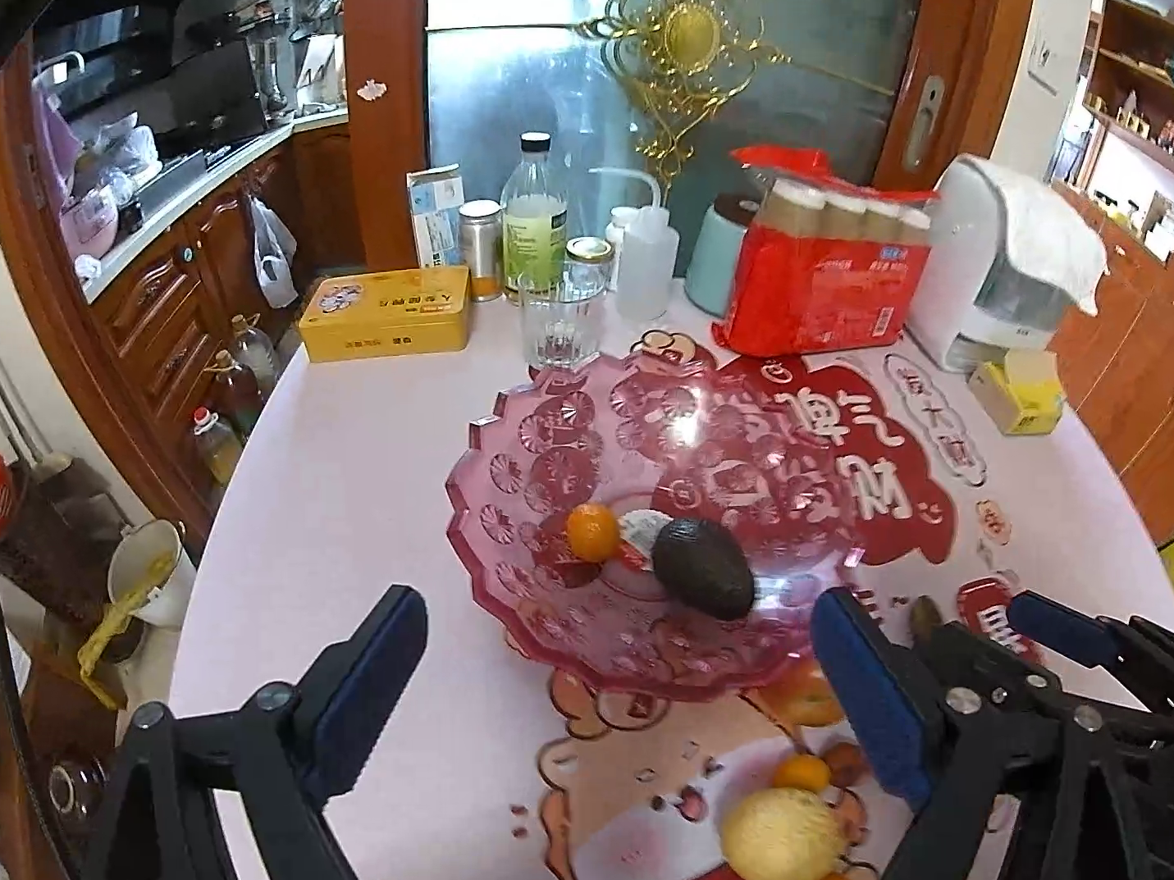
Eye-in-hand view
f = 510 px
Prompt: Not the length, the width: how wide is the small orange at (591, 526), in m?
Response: I'd say 0.035 m.

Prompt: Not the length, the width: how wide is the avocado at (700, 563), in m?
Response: I'd say 0.071 m.

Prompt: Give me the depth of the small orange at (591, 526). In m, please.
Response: Looks like 0.338 m.

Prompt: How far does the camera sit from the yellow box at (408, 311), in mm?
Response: 468 mm, roughly.

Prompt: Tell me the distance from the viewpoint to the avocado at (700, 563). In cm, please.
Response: Roughly 30.9 cm.

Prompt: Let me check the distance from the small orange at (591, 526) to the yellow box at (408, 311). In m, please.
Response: Straight line: 0.302 m.

